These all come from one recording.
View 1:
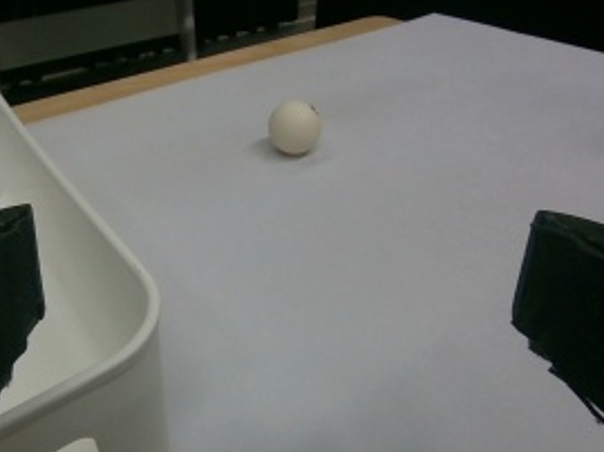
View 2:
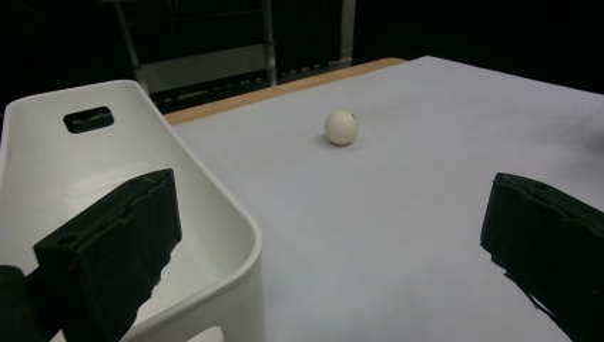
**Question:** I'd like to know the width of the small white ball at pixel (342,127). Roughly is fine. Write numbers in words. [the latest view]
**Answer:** Four centimetres

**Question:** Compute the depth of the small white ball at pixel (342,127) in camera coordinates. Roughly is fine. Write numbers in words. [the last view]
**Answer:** Thirty-six centimetres

